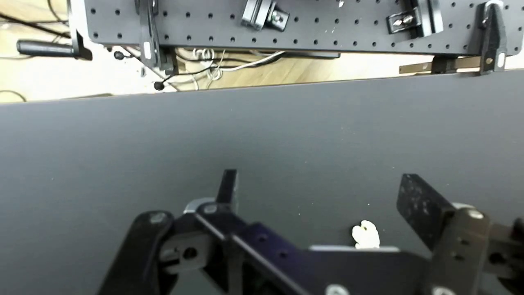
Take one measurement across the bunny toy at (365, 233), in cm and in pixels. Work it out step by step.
Real span ≈ 4.8 cm
Endpoints: (352, 235), (378, 233)
Span in the image = √((378 − 352)² + (235 − 233)²) = 26 px
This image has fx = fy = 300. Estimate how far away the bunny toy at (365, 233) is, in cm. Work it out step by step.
Distance from the camera = focal length × real span ÷ span in the image = 300 × 4.8 ÷ 26 = 55.4 cm
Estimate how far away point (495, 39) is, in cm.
45.4
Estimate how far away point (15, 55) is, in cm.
119.5
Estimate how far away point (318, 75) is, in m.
1.336
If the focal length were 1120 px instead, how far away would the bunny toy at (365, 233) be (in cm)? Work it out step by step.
Distance from the camera = focal length × real span ÷ span in the image = 1120 × 4.8 ÷ 26 = 206.8 cm
